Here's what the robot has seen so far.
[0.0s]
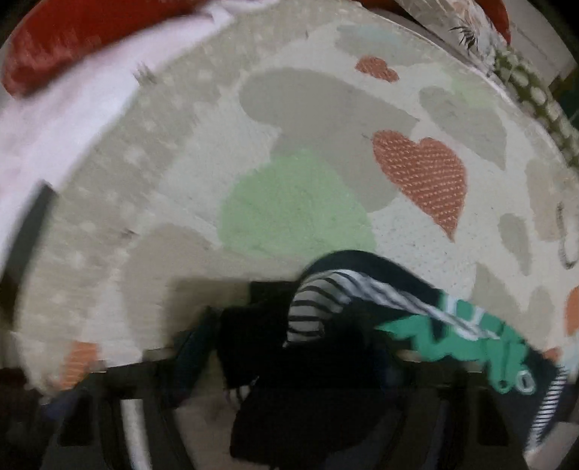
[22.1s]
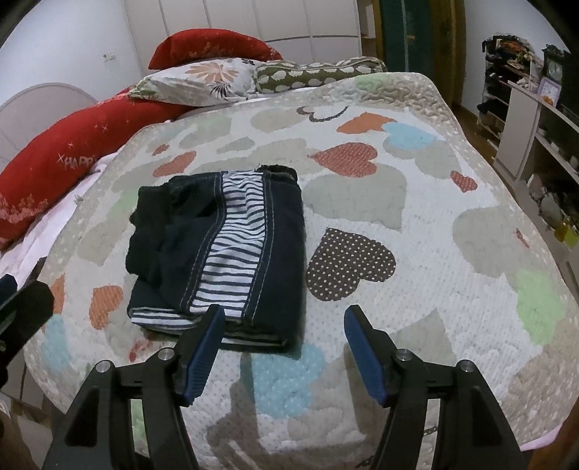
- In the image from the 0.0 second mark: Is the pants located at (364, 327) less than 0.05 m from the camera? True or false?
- false
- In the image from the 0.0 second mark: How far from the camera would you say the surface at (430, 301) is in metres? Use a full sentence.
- The surface at (430, 301) lies at roughly 0.113 m from the camera.
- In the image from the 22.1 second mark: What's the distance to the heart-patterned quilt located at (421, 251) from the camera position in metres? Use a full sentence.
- The distance from the camera to the heart-patterned quilt located at (421, 251) is 0.183 m.
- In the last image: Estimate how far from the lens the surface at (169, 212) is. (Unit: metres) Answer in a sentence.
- The camera's distance to the surface at (169, 212) comes out to 0.190 m.
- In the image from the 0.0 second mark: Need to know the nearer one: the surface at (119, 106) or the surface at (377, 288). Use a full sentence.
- In the depth comparison of the surface at (119, 106) and the surface at (377, 288), the closer one is the surface at (377, 288).
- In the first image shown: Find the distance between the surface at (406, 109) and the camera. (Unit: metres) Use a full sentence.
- The distance from the camera to the surface at (406, 109) is 0.156 m.
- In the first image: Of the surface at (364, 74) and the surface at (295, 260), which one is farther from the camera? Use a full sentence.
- Of the surface at (295, 260) and the surface at (364, 74), the one with the larger depth is the surface at (364, 74).
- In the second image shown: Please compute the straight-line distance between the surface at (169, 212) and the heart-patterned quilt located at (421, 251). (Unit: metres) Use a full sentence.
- The vector from the surface at (169, 212) to the heart-patterned quilt located at (421, 251) has a length of 0.229 m.
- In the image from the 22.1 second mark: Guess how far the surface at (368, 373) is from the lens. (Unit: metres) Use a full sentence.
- In camera coordinates, the surface at (368, 373) has a depth of 0.074 m.
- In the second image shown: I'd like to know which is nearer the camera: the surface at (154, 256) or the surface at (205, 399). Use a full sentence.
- In the comparison between the surface at (154, 256) and the surface at (205, 399), the closer to the camera is the surface at (205, 399).
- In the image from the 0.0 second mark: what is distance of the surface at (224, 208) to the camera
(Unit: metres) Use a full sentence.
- Seen from the camera, the surface at (224, 208) lies at a depth of 0.123 m.
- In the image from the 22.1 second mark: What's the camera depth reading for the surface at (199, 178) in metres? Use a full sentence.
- Looking through the camera, the surface at (199, 178) is about 0.205 m away.
